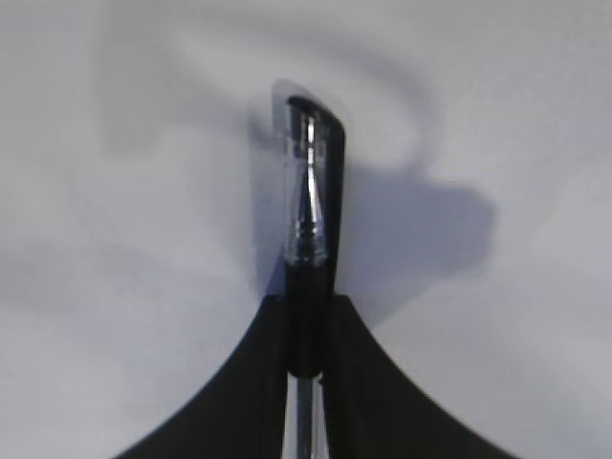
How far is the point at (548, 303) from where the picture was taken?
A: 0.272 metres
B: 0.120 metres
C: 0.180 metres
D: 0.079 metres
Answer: B
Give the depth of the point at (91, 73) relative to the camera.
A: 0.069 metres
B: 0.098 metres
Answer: B
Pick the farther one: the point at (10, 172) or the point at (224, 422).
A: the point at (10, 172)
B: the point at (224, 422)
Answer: A
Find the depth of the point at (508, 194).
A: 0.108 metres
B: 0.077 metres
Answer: A
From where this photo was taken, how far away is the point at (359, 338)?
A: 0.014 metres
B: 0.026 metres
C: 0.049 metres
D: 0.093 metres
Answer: D
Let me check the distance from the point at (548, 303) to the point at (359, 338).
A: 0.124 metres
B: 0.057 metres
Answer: B
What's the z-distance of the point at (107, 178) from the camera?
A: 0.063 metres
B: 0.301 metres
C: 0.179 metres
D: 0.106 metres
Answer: D
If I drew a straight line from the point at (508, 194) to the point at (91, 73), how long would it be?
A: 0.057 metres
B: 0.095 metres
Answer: B
